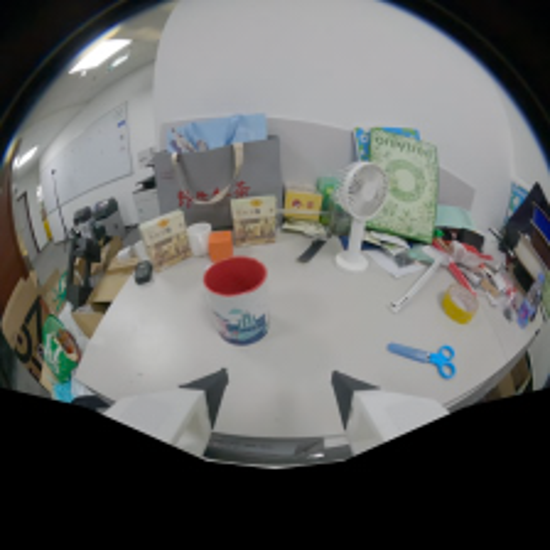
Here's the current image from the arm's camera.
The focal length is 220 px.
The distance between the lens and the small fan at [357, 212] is 13.7 in.
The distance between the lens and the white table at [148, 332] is 11.9 in.
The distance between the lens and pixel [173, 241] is 16.8 in.
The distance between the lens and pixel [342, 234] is 21.3 in.
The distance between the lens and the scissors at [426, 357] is 9.3 in.
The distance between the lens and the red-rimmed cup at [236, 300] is 9.4 in.
